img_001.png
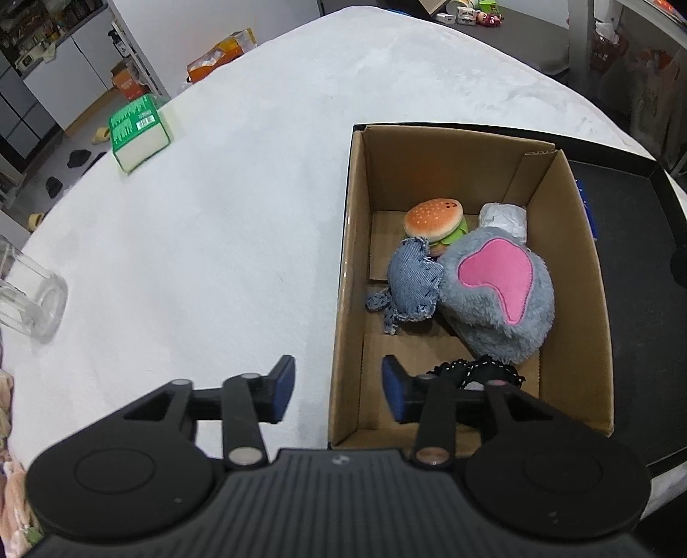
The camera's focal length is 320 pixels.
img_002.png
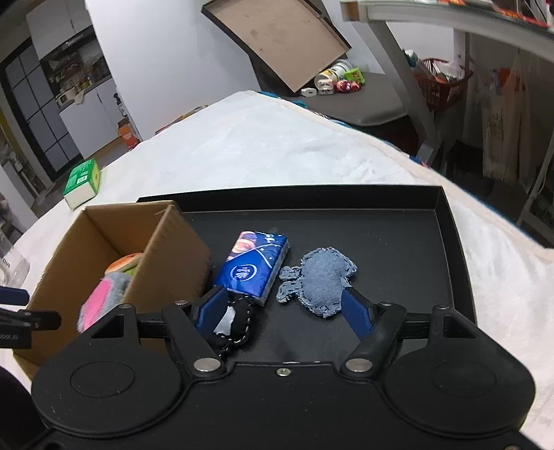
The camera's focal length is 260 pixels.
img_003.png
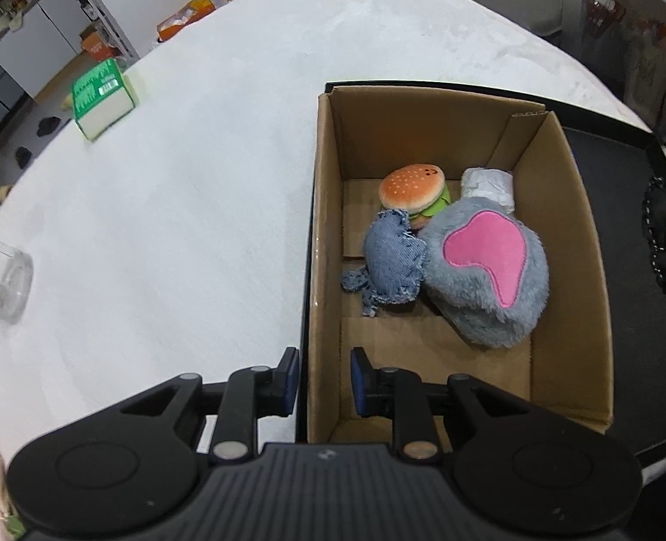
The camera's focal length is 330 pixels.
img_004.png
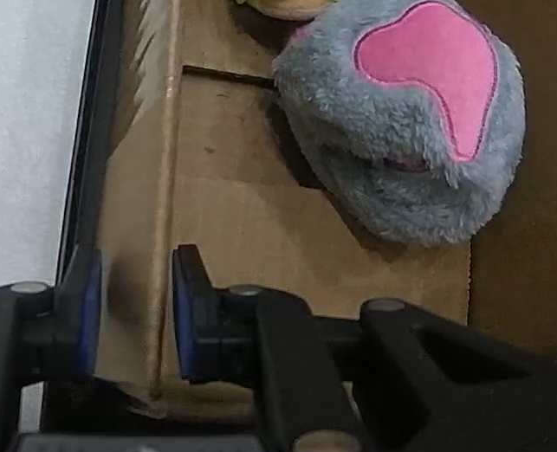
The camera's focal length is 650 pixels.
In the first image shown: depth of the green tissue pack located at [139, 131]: 14.2 inches.
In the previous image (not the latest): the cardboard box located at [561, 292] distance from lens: 5.9 inches.
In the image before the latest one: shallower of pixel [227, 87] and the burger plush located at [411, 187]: The burger plush located at [411, 187].
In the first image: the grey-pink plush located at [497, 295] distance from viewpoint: 6.0 inches.
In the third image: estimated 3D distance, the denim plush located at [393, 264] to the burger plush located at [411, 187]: 2.0 inches.
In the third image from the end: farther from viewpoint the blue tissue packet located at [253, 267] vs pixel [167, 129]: Pixel [167, 129].
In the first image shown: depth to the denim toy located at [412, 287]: 7.3 inches.
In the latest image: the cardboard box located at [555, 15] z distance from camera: 7.8 inches.
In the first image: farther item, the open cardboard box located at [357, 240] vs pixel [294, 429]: Pixel [294, 429].
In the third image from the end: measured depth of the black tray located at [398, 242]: 8.8 inches.
